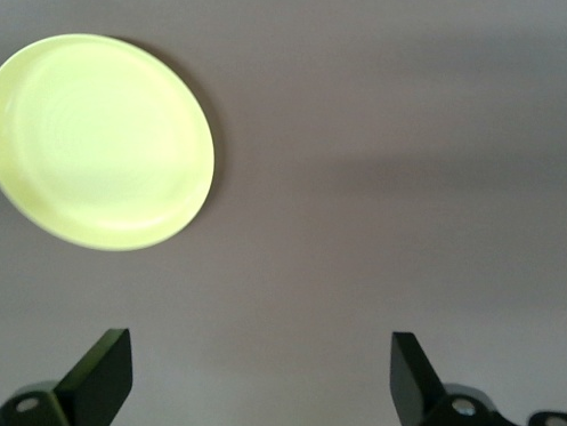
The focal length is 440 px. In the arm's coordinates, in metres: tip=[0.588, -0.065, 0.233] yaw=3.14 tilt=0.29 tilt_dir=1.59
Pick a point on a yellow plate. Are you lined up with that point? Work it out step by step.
Yellow plate: pixel (95, 137)
Where the gripper would land: (276, 144)
Error right in the picture ≈ -0.152 m
Error up in the picture ≈ 0.010 m
Picture right, in the arm's axes = (cos(yaw), sin(yaw)) = (cos(3.14), sin(3.14)) = (-1.000, 0.002)
Picture up, in the arm's axes = (-sin(yaw), cos(yaw)) = (-0.002, -1.000)
Move = error right * picture right + error up * picture up = -0.152 * (-1.000, 0.002) + 0.010 * (-0.002, -1.000) = (0.152, -0.010) m
Target = tip + move = (0.588, -0.065) + (0.152, -0.010) = (0.740, -0.075) m
Length of the move = sqrt(0.152^2 + (-0.010)^2) = 0.152 m
Lined up (within 0.02 m)? 0.152 >= 0.02, so no
